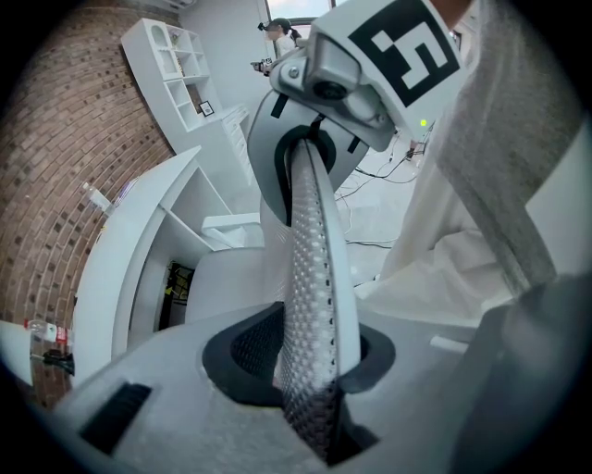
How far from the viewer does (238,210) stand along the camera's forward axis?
4.296 feet

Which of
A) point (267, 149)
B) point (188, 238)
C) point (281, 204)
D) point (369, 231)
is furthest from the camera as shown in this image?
point (369, 231)

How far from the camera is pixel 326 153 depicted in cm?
11.3

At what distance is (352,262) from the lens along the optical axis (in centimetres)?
90.1

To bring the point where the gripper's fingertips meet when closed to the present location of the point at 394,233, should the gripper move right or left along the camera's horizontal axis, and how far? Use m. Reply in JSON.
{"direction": "right", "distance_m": 0.763}

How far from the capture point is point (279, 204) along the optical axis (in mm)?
128

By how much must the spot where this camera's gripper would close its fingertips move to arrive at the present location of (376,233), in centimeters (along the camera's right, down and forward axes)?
(61.3, -5.0, 86.8)

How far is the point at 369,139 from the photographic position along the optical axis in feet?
0.33

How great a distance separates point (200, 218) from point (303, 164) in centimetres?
108.8

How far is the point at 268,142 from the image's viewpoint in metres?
0.09

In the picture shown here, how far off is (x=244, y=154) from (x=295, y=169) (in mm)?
1552

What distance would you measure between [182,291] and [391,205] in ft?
6.18

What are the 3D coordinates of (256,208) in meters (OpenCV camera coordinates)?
(-0.368, -0.232, 1.279)

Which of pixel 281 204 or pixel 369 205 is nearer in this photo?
pixel 281 204

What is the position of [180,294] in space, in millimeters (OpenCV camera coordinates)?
(-881, 474, 841)

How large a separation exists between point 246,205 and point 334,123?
135.3cm

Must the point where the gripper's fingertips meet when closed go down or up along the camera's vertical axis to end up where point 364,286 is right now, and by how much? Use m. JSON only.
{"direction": "down", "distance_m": 0.257}

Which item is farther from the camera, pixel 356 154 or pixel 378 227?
pixel 378 227

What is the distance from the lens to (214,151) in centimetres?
107.4

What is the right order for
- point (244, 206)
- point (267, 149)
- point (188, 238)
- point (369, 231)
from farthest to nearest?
point (244, 206)
point (369, 231)
point (188, 238)
point (267, 149)

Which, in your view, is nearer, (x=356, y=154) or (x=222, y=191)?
(x=356, y=154)

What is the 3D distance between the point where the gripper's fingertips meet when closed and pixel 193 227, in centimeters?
122.7

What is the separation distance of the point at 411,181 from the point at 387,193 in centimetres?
44.6

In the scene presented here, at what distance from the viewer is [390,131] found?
94 mm

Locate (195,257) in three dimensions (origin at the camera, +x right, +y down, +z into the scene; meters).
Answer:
(-0.642, 0.158, 0.778)

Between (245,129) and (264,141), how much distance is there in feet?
6.00

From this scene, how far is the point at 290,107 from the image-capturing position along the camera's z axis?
81 mm
